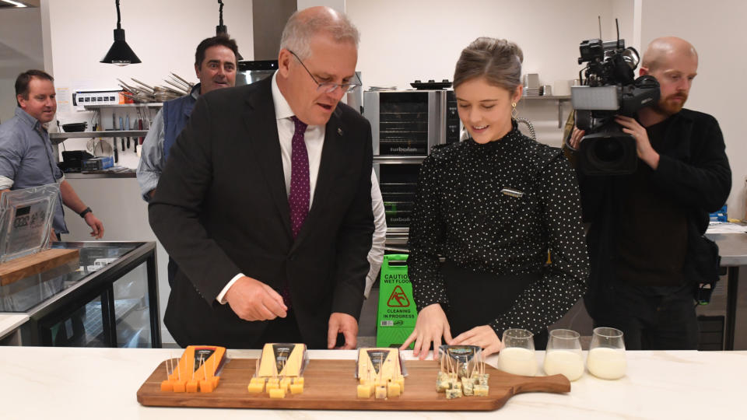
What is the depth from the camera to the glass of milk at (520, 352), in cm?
124.2
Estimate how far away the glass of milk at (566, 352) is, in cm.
124.1
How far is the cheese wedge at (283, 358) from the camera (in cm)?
125.4
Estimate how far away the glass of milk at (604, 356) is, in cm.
125.5
